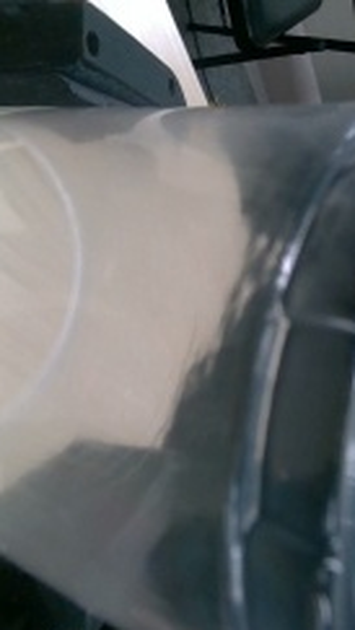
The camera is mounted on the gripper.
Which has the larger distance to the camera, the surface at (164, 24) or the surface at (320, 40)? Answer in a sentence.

In this photo, of the surface at (164, 24) and the surface at (320, 40), the more distant one is the surface at (320, 40).

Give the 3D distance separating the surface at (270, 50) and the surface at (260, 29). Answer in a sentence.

Between the surface at (270, 50) and the surface at (260, 29), the distance is 6.5 centimeters.

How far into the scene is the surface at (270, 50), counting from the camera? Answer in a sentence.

The distance from the camera to the surface at (270, 50) is 104.8 centimeters.

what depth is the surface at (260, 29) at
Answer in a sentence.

From the lens, the surface at (260, 29) is about 99.1 centimeters away.

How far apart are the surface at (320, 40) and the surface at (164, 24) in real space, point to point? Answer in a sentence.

The surface at (164, 24) lies at a distance from the surface at (320, 40) of about 68.8 centimeters.

